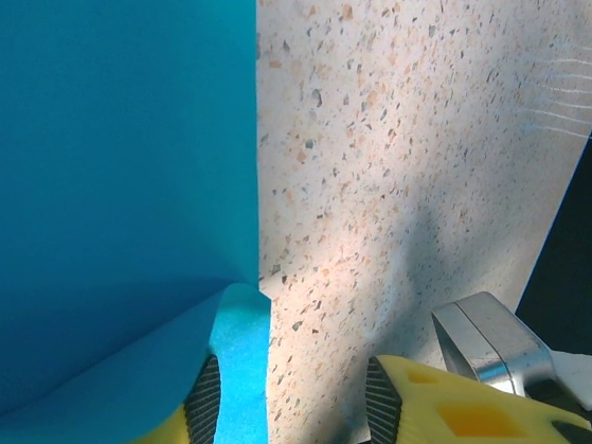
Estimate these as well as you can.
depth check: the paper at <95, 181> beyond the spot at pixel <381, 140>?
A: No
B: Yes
A
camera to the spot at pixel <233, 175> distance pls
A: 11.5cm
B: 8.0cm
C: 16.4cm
B
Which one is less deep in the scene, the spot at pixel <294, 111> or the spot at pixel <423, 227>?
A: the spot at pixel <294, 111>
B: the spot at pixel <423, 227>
A
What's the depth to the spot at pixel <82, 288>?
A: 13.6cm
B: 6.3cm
B
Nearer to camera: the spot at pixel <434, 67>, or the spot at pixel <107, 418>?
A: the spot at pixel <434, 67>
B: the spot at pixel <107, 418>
B
